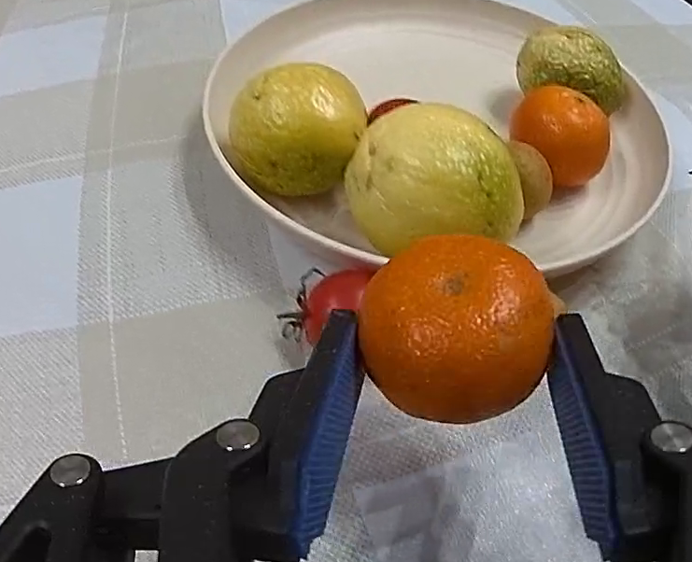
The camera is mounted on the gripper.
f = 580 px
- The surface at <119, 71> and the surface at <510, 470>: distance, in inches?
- Roughly 10.1 in
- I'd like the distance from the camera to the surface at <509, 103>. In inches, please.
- Roughly 10.0 in
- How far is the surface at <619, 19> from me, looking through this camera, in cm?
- Roughly 33.5 cm
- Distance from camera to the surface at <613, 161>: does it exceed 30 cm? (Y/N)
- N
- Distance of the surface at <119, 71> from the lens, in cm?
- Roughly 27.0 cm
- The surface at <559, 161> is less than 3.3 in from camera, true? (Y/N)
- N
